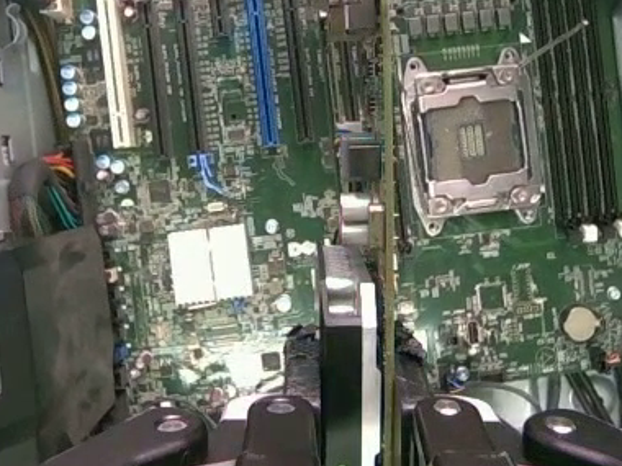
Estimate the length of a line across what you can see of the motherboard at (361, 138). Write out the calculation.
Actual size: about 30.6 cm
Opposite edges: (94, 176), (618, 102)
Apparent size = sqrt((618 - 94)^2 + (176 - 102)^2) = 529 px
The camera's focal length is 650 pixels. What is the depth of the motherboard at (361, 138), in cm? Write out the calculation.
Depth = focal length * actual size / apparent size = 650 * 30.6 / 529 = 37.6 cm
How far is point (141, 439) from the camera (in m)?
0.096
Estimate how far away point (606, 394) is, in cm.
39.4
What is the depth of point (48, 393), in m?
0.269
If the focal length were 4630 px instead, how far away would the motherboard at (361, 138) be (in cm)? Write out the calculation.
Depth = focal length * actual size / apparent size = 4630 * 30.6 / 529 = 267.8 cm
